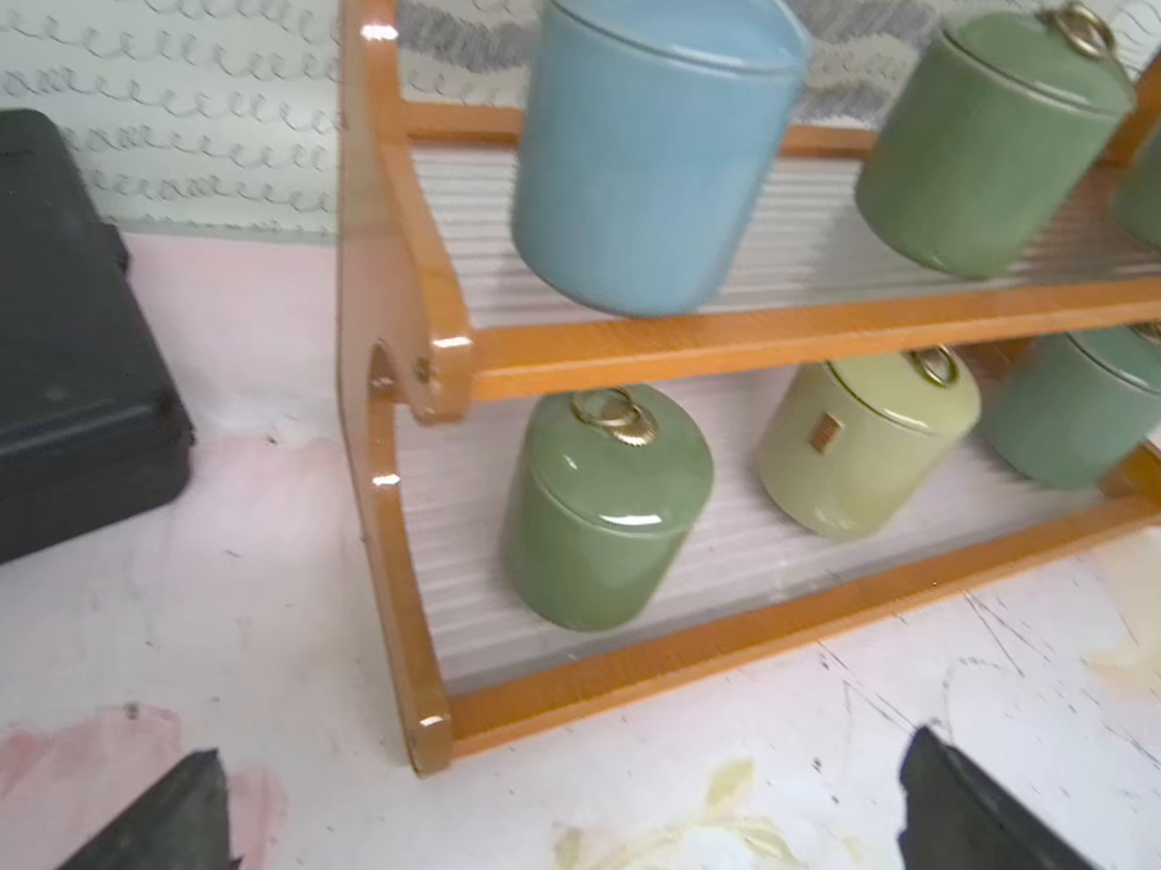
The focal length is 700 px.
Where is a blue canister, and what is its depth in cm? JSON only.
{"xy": [678, 47], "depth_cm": 16.3}
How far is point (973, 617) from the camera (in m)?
0.377
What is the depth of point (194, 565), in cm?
29.6
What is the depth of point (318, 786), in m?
0.252
